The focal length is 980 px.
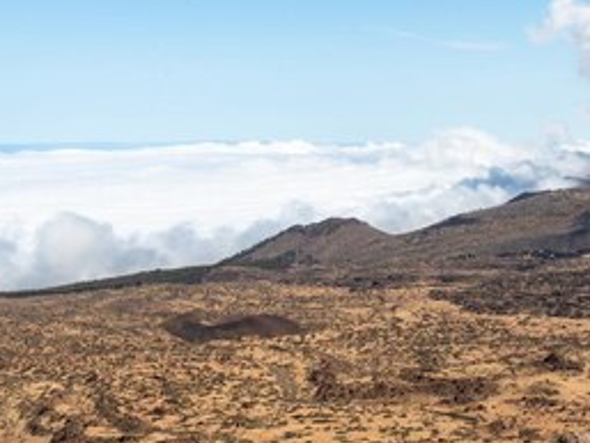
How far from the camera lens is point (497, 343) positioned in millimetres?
66925

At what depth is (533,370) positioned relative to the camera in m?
55.1

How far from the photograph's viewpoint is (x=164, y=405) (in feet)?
163

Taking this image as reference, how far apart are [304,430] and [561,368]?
20.2 m

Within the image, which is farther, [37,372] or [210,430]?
[37,372]

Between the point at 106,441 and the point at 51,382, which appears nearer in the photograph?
the point at 106,441

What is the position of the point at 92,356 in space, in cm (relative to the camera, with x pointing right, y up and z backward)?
(-1327, -902, -6656)

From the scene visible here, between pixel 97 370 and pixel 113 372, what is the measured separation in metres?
1.32

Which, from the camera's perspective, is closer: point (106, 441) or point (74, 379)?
point (106, 441)

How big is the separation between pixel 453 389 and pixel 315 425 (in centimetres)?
1057

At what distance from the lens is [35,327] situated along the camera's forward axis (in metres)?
80.5

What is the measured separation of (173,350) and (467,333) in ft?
70.6

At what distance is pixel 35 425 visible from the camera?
45.4 m

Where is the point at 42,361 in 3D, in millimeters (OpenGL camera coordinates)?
(-16193, -9092, -65216)

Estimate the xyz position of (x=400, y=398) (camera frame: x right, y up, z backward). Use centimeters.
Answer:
(535, -891, -4886)

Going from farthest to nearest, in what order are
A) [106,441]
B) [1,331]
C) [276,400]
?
[1,331] > [276,400] > [106,441]

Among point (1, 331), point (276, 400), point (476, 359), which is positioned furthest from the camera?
point (1, 331)

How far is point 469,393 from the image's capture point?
161 ft

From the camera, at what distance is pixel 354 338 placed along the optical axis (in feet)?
238

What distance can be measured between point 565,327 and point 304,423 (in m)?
36.5

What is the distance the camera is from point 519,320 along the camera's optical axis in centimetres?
7830

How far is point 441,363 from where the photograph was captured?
59881 mm

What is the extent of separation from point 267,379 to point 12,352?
2083 cm
